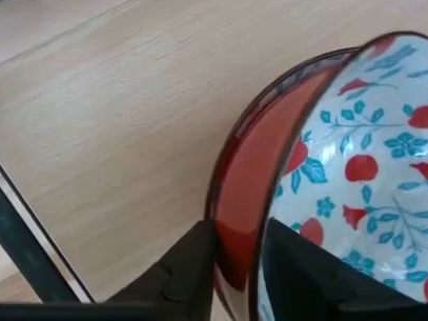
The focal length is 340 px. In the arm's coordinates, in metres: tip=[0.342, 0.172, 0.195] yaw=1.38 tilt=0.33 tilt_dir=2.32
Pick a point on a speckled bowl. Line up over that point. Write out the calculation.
Speckled bowl: at (376, 163)
Going straight down, the gripper lands at: (208, 208)
Offset right in the image ≈ 0.057 m
Offset up in the image ≈ 0.022 m
Image right, in the arm's axes = (cos(yaw), sin(yaw)) = (cos(1.38), sin(1.38)) = (0.190, 0.982)
Image up, in the arm's axes = (-sin(yaw), cos(yaw)) = (-0.982, 0.190)
Move = offset right * image right + offset up * image up = 0.057 * (0.190, 0.982) + 0.022 * (-0.982, 0.190) = (-0.011, 0.060) m
New position = tip + move = (0.342, 0.172) + (-0.011, 0.060) = (0.331, 0.232) m
Length of the move = sqrt((-0.011)^2 + 0.060^2) = 0.061 m
Already lined up (within 0.02 m)? 0.061 >= 0.02, so no
